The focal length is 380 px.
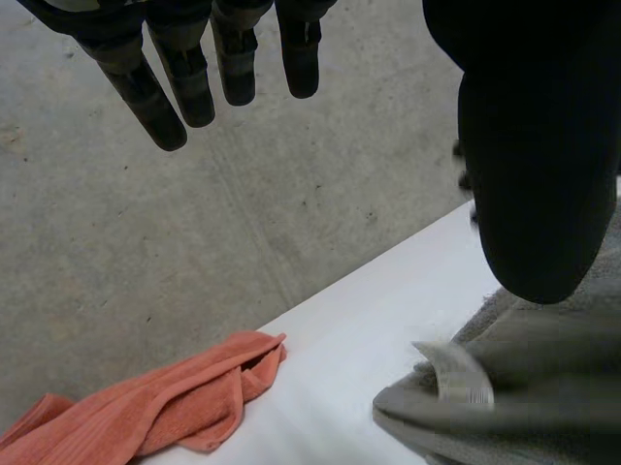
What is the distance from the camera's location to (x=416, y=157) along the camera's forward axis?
2.520 ft

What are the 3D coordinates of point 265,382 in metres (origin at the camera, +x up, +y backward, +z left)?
(-0.155, -0.402, 0.049)

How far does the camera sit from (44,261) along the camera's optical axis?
1.700ft

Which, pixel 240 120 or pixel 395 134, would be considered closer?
pixel 240 120

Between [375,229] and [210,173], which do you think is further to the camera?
[375,229]

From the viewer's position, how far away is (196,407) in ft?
1.23

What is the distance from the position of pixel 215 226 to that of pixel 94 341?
0.24m

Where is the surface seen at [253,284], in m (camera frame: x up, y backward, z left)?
(-0.081, -0.633, 0.096)

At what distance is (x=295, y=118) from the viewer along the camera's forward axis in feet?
2.19

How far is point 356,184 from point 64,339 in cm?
52.5

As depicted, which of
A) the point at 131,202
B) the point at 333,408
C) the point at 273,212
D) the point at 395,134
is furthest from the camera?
the point at 395,134

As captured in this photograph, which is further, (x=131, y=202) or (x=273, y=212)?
(x=273, y=212)

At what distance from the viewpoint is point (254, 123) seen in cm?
63.9

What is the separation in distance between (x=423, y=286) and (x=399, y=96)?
42.4cm

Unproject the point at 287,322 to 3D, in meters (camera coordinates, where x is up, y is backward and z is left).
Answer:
(-0.135, -0.596, 0.037)

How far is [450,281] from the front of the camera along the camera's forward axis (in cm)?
49.3

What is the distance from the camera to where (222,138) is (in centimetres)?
61.8

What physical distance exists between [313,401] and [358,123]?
1.718ft

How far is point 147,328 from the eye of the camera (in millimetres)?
568

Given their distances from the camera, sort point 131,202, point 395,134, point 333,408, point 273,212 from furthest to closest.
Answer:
point 395,134 → point 273,212 → point 131,202 → point 333,408

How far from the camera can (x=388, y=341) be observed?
407 mm

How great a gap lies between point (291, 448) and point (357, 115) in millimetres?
582

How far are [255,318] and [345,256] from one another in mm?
197
